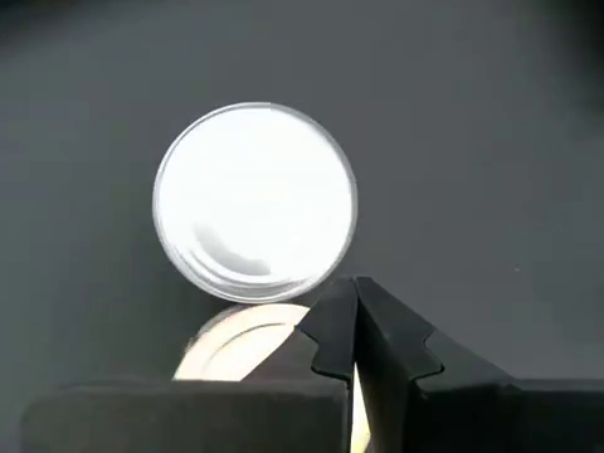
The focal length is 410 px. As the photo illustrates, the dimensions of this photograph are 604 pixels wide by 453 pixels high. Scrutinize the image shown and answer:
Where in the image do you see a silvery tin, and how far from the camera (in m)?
(254, 203), 0.173 m

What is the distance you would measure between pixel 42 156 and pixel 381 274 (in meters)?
0.174

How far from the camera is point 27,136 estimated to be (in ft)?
0.596

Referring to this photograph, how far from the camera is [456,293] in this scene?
0.774 feet

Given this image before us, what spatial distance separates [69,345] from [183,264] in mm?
69

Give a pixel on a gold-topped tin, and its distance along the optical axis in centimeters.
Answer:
(238,342), 16.0 centimeters

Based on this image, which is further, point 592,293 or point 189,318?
point 592,293

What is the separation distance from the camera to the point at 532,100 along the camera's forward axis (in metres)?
0.252

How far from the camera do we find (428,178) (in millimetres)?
232

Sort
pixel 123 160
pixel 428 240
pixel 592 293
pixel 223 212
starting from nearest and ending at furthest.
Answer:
pixel 223 212, pixel 123 160, pixel 428 240, pixel 592 293

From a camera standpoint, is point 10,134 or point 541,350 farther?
point 541,350

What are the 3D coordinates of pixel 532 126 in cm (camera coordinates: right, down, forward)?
(14.6, -6.3, 25.2)

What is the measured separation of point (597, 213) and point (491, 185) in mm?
87

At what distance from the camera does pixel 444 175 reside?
23.5 centimetres

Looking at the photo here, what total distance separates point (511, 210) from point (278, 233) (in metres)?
0.157

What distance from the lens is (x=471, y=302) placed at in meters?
0.238

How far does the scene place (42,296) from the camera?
7.18 inches

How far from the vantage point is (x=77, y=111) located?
0.187m

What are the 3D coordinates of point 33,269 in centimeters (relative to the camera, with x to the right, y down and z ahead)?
(-11.8, 1.9, 18.2)
